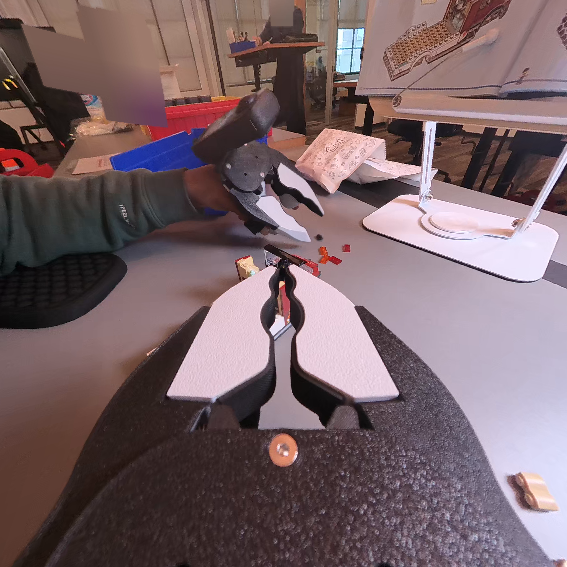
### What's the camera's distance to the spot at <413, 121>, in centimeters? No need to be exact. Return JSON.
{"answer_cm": 208}

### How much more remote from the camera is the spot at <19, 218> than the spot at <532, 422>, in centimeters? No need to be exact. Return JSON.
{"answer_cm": 12}

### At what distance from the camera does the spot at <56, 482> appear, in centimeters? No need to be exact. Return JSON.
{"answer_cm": 16}

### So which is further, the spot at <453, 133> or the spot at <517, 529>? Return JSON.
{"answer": "spot at <453, 133>"}

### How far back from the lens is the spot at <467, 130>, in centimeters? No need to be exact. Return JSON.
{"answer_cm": 346}

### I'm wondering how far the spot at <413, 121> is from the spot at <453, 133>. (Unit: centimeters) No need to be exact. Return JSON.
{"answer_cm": 35}

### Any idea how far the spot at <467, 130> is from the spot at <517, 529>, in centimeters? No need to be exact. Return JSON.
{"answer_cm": 487}

